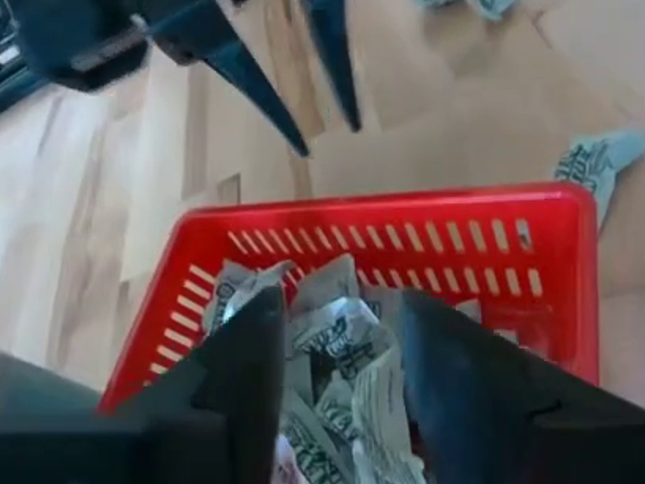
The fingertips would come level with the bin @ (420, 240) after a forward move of 6.4 centimeters.
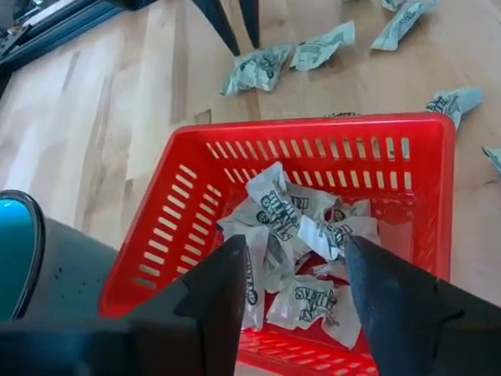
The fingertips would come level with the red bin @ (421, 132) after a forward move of 5.0 centimeters.
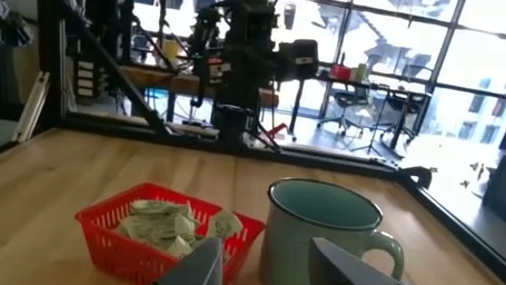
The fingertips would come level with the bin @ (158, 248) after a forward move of 18.4 centimeters.
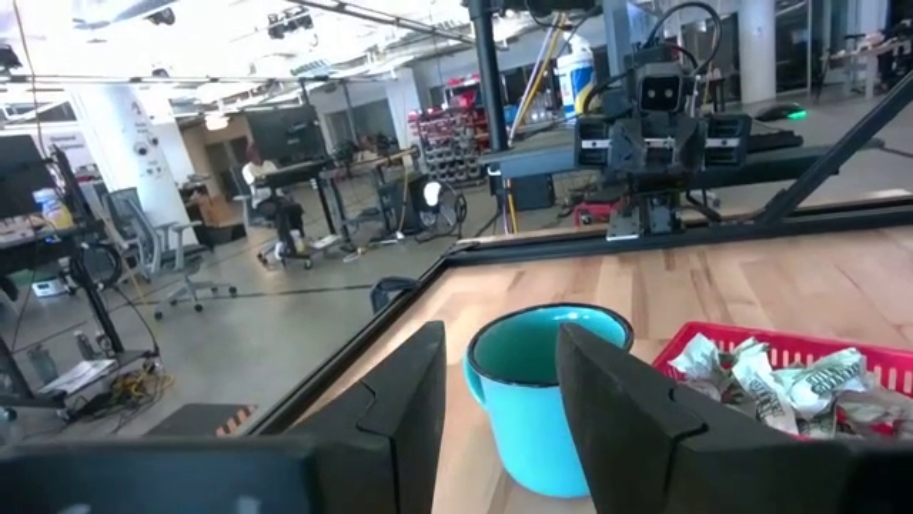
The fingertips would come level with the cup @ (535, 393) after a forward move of 14.1 centimeters.
